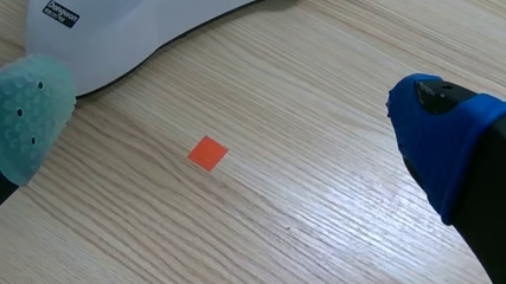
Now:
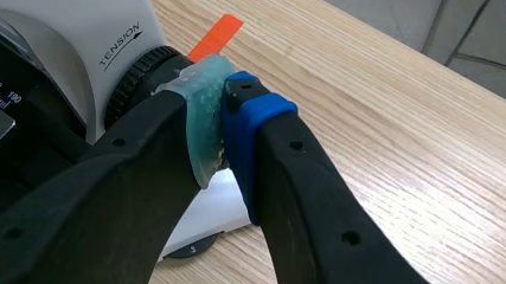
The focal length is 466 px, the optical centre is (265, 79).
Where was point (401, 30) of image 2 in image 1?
out of view
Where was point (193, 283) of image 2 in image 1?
[291, 19]
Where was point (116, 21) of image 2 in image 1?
out of view
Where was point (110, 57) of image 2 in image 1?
out of view
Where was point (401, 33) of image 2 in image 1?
out of view
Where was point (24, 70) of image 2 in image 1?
out of view
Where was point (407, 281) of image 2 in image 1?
on the gripper
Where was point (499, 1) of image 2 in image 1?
out of view
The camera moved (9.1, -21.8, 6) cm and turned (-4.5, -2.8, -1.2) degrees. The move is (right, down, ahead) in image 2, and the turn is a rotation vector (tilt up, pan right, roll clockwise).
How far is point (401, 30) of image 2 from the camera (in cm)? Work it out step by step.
Same point in image 1: out of view, so can't triangulate
Depth by eye ≈ 134.3 cm
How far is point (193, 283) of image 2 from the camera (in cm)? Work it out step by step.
Same point in image 1: (291, 19)
Lens distortion: small
With the camera's turn undone = (291, 19) rotated by (4.5, 2.8, 1.2) degrees = (316, -18)
Disparity in y = -18 - 283 = -301 px
Pixels from centre = -18 - 79 = -97 px
Depth = (focal length · move down - pixels from centre · move ahead) / disparity = (466 · (-21.8) - (-97) · 6) / (-301) = (-10158.8 - (-582)) / (-301) = -9576.8 / (-301) = 31.8 cm
